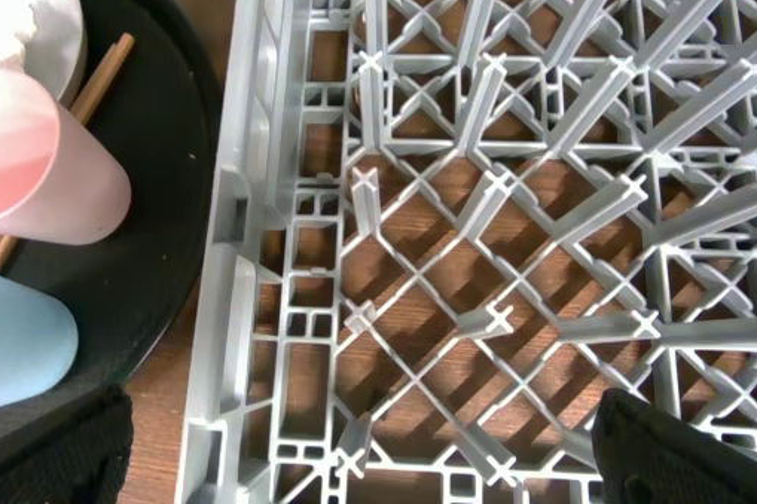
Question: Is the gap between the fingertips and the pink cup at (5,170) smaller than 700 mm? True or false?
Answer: true

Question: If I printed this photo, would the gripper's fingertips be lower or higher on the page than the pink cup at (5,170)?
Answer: lower

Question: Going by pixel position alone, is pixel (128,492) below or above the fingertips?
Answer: below

